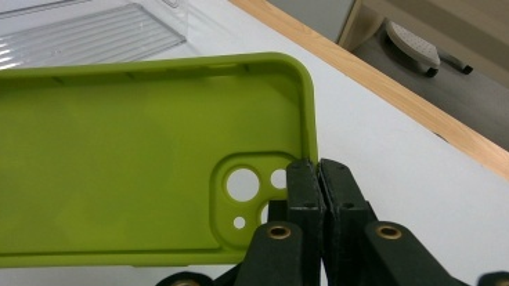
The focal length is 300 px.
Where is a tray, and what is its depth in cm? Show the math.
Position in the image: (139, 144)
Edge pixels: (155, 62), (156, 264)
Size in pixels = sqrt((156 - 155)^2 + (264 - 62)^2) = 202 px
True size ≈ 6.6 cm
Distance = focal length * true size / size in pixels = 300 * 6.6 / 202 = 9.8 cm
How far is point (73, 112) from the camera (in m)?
0.11
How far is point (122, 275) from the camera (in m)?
0.19
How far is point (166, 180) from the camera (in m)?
0.10
